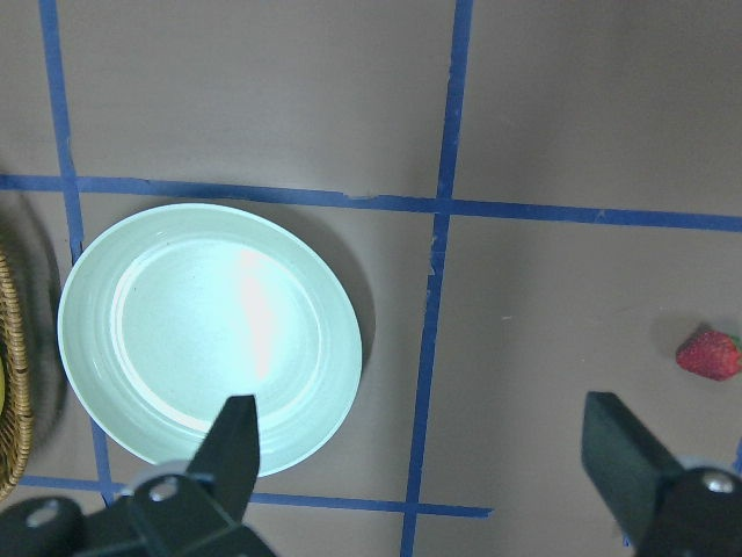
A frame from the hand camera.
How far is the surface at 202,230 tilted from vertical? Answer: 61 degrees
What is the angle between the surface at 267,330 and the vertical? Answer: 89 degrees
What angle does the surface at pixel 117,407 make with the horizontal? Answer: 37 degrees
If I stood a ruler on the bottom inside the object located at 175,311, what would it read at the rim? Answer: 20 millimeters
